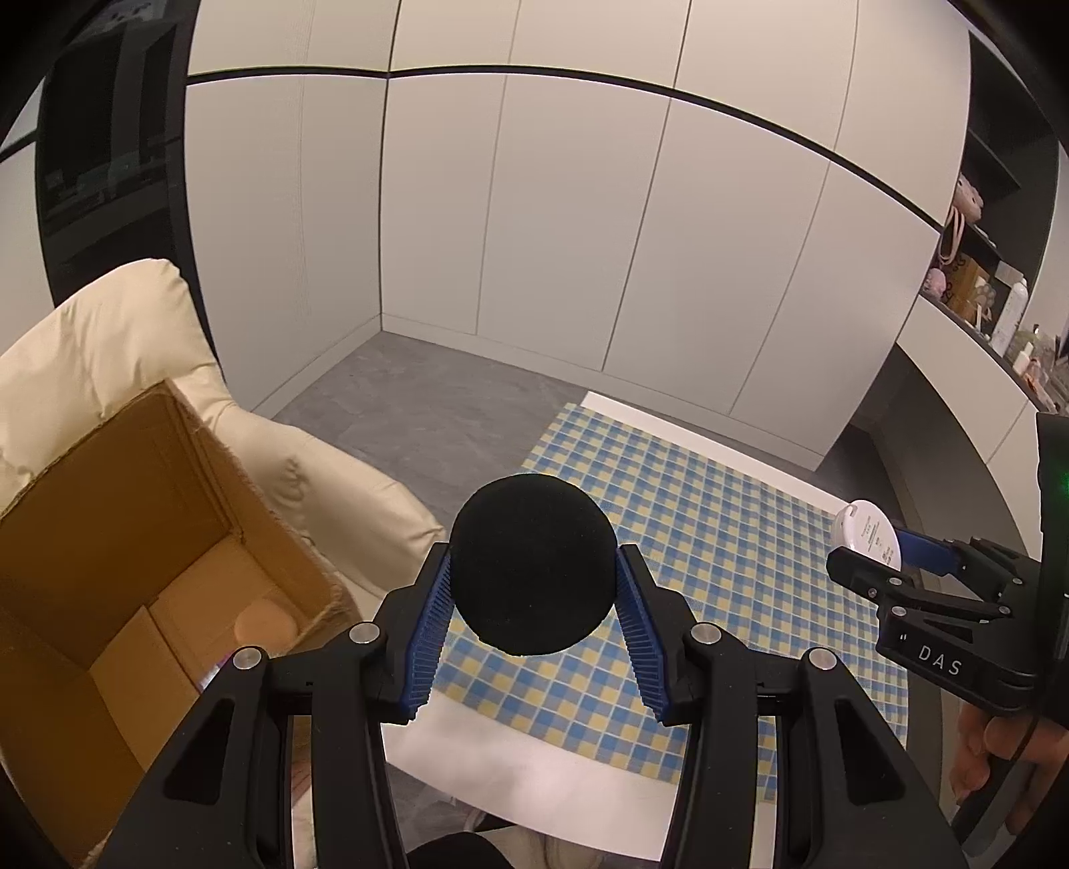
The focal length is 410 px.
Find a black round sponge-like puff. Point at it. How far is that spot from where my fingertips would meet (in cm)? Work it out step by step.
Where the fingertips would meet: pixel (530, 558), depth ≈ 13.1 cm
Black round sponge-like puff: pixel (532, 550), depth ≈ 10.5 cm
Ahead = object depth − fingertip depth = 10.5 − 13.1 = -2.6 cm
Right of the fingertips ≈ 0.1 cm
Down from the fingertips ≈ -0.9 cm
Total distance = √(ahead² + right² + down²) = √((-2.6)² + 0.1² + (-0.9)²) = 2.8 cm
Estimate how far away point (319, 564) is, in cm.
17.6
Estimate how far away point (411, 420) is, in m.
1.193
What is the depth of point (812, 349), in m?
1.042
